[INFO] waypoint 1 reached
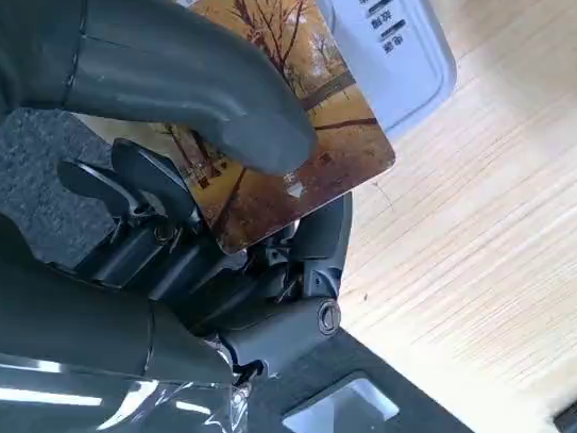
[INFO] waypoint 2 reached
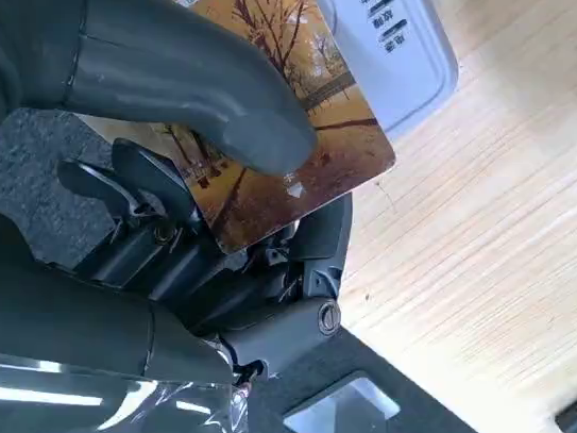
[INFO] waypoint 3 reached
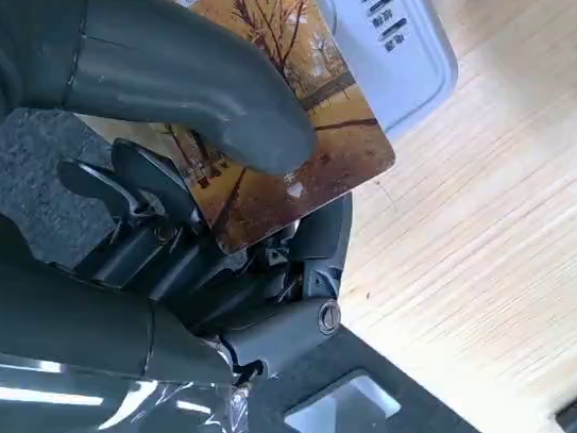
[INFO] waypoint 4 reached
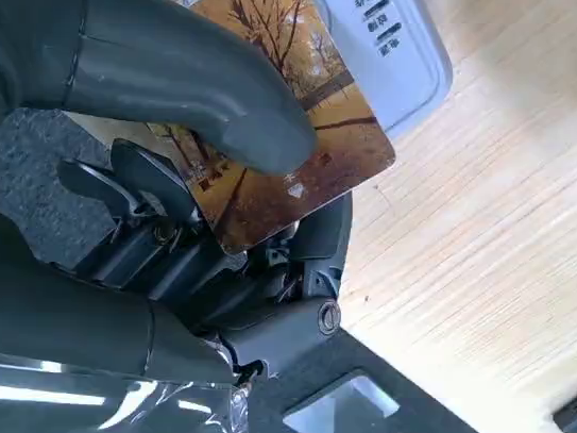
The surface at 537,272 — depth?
0.249 m

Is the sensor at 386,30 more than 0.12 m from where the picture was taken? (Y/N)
Y

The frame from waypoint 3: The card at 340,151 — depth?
0.123 m

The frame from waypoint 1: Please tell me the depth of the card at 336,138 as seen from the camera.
0.126 m

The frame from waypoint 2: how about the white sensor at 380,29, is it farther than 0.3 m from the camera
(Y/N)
N

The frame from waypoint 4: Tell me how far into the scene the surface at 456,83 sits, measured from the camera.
0.173 m

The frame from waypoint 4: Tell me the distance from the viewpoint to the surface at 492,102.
0.181 m

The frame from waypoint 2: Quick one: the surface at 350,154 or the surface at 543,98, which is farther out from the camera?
the surface at 543,98

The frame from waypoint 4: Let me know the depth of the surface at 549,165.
0.206 m

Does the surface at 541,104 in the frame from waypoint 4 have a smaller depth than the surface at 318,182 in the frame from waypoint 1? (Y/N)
N

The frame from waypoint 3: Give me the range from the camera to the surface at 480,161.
0.196 m

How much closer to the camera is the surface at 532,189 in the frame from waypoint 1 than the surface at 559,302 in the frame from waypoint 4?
0.060 m

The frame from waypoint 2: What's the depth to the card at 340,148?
0.125 m

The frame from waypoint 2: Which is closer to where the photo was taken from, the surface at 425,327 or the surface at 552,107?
the surface at 552,107

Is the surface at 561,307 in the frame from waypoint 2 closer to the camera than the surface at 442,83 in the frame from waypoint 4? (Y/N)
N

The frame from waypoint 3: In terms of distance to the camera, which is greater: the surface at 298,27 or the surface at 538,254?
the surface at 538,254

